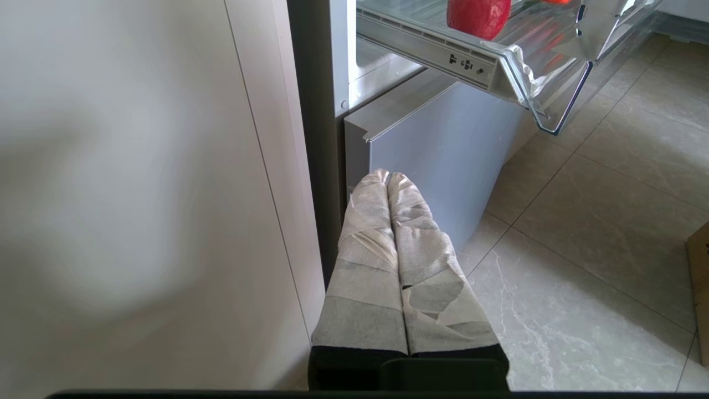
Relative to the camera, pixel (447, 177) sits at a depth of 73 centimetres.
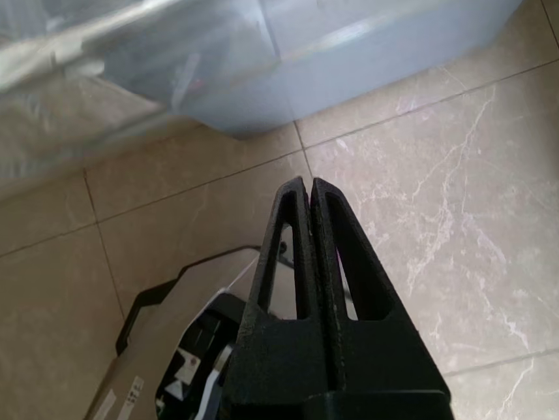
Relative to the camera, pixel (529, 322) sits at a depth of 94 centimetres.
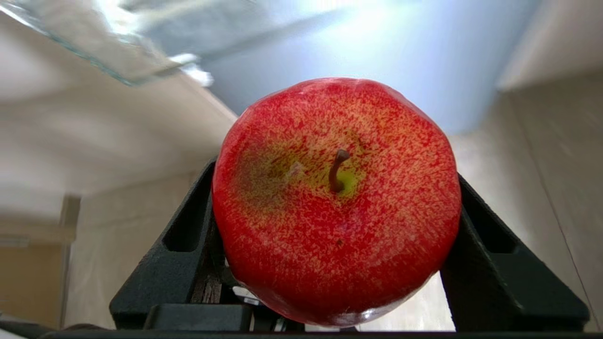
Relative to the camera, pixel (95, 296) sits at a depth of 125 centimetres.
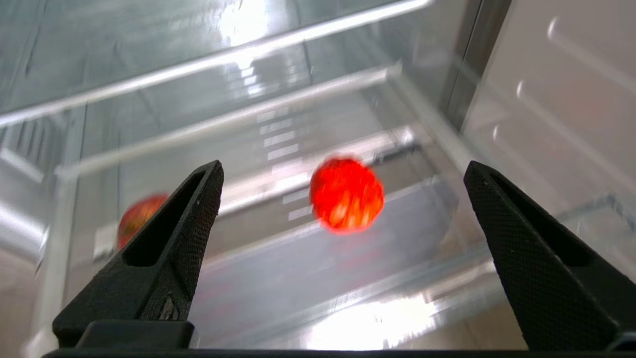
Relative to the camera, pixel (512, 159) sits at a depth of 30 centimetres.
